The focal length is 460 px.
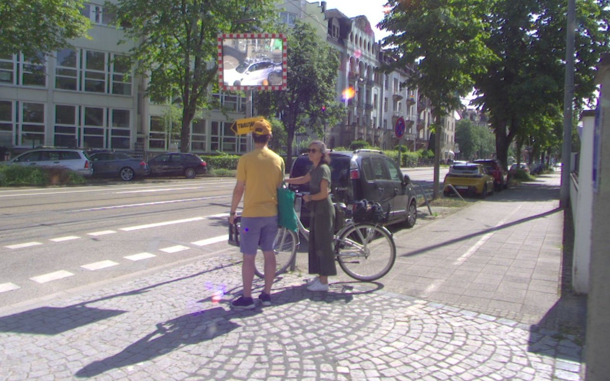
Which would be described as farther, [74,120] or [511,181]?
[74,120]

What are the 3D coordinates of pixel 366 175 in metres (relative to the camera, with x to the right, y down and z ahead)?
(1.08, -0.27, 8.30)

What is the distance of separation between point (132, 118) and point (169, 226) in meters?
25.6

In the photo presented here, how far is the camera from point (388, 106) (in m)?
77.5

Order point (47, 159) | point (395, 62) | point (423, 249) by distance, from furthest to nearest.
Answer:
point (47, 159) → point (395, 62) → point (423, 249)

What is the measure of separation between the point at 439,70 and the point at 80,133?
25.0 metres

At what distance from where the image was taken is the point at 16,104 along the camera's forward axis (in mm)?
28223

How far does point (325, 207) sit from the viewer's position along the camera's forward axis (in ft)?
17.1

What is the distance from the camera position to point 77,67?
98.4ft

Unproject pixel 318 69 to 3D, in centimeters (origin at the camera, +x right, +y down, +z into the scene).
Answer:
(110, -932, 3673)

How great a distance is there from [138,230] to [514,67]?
24.4m

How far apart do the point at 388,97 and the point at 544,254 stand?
7224 cm

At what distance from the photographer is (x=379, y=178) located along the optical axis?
30.1 ft

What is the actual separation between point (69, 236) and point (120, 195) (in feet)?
22.7

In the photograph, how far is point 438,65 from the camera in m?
14.7

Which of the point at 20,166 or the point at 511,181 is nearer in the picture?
the point at 20,166

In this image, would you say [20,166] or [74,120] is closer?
[20,166]

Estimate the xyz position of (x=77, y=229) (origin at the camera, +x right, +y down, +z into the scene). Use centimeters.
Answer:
(-426, 70, 851)

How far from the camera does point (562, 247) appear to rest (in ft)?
27.3

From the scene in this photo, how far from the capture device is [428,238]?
9.10 meters

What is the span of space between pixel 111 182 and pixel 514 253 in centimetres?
1802

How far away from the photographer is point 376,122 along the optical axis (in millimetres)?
72985

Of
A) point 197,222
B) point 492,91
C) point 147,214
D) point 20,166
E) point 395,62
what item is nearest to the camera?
point 197,222
